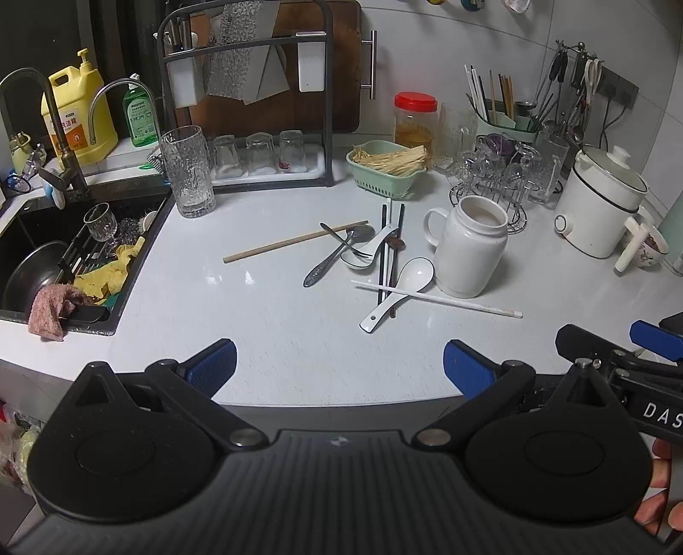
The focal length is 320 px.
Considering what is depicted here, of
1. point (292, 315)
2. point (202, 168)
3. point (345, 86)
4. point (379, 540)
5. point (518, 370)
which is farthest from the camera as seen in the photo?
point (345, 86)

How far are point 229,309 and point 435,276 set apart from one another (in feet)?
0.929

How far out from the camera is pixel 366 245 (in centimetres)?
48.3

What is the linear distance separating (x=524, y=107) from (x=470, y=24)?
0.237 m

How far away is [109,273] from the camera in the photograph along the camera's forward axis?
0.508m

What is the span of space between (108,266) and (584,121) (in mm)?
1110

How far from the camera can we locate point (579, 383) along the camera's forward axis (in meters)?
0.074

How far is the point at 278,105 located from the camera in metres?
0.569

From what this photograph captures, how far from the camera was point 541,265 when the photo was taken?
475mm

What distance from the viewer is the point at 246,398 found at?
320 millimetres

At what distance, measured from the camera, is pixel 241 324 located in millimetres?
388

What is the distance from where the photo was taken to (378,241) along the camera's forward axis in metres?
0.485

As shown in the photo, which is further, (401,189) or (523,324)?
(401,189)

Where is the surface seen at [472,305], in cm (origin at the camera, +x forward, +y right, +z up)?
(40.9, 17.9, -5.0)

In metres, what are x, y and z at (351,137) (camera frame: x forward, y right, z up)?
(0.712, 0.025, 0.308)

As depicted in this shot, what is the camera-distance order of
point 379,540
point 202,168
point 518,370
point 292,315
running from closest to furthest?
point 379,540 < point 518,370 < point 292,315 < point 202,168

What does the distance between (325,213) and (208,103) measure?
34.2 cm

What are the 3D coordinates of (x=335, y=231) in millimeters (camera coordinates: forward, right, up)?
(515, -8, 61)

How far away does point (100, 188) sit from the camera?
2.097 feet

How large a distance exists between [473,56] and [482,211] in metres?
0.441

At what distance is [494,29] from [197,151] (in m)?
0.671

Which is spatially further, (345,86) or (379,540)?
(345,86)

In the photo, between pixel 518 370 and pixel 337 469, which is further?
pixel 518 370
